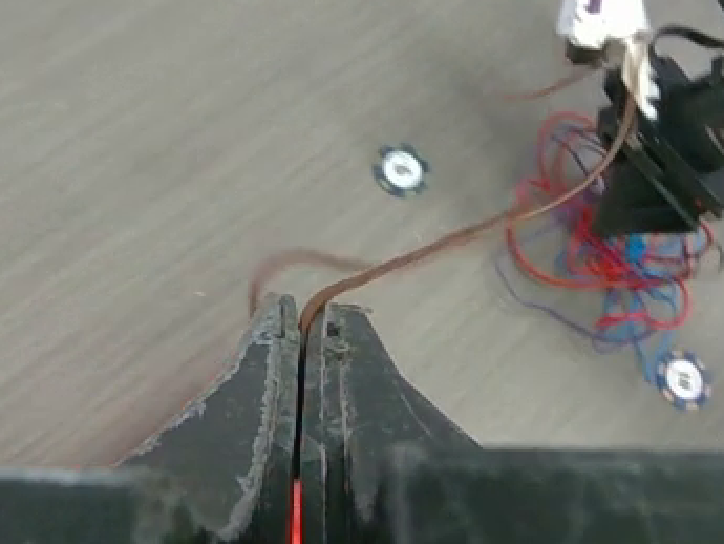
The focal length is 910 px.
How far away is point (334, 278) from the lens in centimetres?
60.4

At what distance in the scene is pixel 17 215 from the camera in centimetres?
56.2

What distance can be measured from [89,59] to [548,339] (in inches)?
14.49

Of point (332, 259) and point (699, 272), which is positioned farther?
point (699, 272)

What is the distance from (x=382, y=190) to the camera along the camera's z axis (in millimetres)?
634

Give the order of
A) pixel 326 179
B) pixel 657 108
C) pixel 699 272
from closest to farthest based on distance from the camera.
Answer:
pixel 657 108
pixel 326 179
pixel 699 272

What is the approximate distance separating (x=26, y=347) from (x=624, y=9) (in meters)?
0.403

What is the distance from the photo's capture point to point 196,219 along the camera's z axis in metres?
0.592

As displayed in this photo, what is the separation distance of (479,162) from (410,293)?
0.384ft

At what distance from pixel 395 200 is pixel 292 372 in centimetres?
53.2

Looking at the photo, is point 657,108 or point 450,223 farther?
point 450,223

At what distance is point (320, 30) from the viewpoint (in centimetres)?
66.2

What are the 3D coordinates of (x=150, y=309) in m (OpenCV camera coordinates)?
(-0.132, 0.023, 0.565)

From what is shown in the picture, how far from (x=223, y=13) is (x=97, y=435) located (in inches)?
12.17

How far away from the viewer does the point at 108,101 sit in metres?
0.601

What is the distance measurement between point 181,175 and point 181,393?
0.145 meters

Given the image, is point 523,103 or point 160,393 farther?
point 523,103

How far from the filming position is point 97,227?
57.2cm

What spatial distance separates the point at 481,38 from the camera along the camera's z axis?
27.48 inches

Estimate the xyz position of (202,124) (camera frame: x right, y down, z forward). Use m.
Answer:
(-0.110, -0.101, 0.613)

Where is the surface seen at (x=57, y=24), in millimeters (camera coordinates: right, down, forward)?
(-211, -171, 608)

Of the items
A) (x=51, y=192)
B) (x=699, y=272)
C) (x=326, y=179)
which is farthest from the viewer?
(x=699, y=272)

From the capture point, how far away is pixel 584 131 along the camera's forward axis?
0.695 metres
